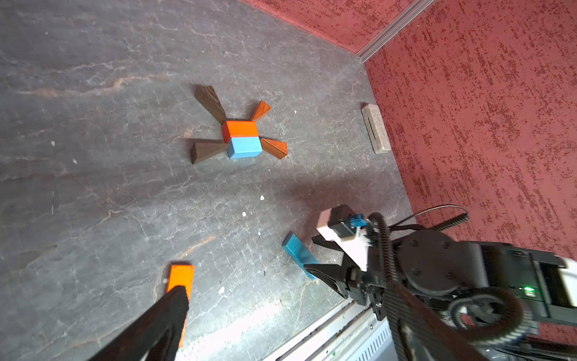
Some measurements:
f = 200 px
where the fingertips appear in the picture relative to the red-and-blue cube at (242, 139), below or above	below
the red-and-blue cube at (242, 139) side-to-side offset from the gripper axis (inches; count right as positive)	-3.2
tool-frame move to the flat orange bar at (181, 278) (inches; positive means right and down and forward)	(-5.6, 5.8, 4.9)
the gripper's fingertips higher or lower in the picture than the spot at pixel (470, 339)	higher
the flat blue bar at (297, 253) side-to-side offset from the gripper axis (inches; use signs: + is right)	0.9
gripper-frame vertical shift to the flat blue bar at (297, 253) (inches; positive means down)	8.2
